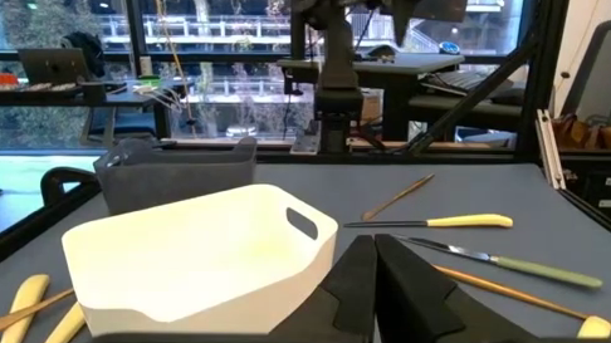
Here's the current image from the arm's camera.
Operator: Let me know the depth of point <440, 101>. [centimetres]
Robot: Looks like 103.5 centimetres.
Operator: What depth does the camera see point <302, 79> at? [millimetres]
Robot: 1236 millimetres.
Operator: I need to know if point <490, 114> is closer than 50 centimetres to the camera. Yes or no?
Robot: no
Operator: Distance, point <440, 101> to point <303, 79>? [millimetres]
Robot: Close to 416 millimetres.
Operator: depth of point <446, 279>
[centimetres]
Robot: The depth is 7.6 centimetres.
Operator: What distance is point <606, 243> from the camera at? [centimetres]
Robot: Around 47.3 centimetres.
